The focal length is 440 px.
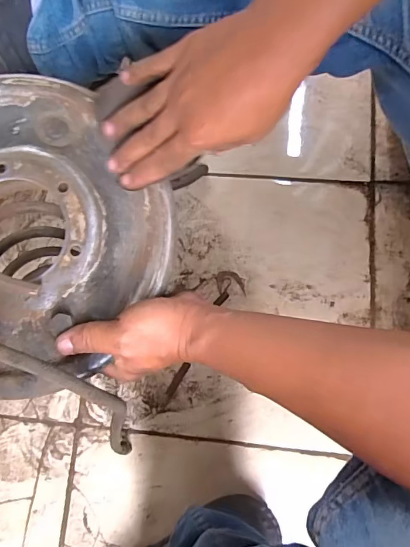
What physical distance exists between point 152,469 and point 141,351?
0.336 metres

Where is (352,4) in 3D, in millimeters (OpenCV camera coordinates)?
(84, -155, 271)

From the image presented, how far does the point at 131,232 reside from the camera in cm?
38.2

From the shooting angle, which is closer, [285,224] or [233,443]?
[233,443]

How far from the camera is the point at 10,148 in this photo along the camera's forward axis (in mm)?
372

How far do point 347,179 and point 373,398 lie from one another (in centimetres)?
52.9

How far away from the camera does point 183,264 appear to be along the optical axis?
663 millimetres

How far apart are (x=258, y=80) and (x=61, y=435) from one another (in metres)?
0.518

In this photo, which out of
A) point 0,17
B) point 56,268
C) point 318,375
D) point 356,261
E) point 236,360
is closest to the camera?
point 318,375

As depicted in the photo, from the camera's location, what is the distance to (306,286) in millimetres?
659

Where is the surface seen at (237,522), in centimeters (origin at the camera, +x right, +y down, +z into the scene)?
(3.5, 28.2, 48.4)

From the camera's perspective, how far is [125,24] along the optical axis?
469mm

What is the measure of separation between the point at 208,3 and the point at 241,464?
0.550m

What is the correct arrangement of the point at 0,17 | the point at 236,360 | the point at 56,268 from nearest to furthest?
the point at 236,360 < the point at 56,268 < the point at 0,17

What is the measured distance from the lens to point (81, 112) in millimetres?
373

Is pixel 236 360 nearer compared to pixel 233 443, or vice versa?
pixel 236 360

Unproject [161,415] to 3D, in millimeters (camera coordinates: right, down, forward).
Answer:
(-65, 202, 604)

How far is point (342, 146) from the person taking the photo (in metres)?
0.736

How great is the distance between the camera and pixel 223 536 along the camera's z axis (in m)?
0.401

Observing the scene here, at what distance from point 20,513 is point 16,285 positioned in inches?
15.77

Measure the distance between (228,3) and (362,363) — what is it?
371mm

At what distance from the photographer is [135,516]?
561 mm

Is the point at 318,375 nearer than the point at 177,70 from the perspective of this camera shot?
Yes
